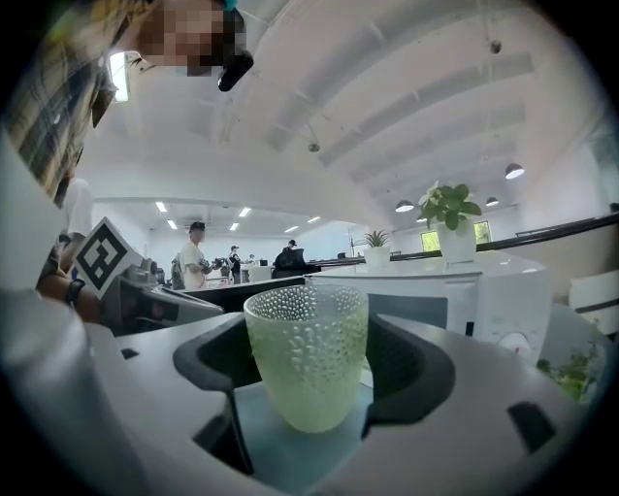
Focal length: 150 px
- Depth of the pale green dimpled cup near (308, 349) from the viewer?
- Roughly 0.2 ft
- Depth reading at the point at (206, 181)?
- Roughly 7.0 ft
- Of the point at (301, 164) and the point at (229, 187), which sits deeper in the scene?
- The point at (301, 164)
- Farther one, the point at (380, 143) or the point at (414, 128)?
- The point at (380, 143)
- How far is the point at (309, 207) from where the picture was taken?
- Roughly 11.0 ft
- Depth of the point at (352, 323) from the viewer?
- Roughly 0.2 ft
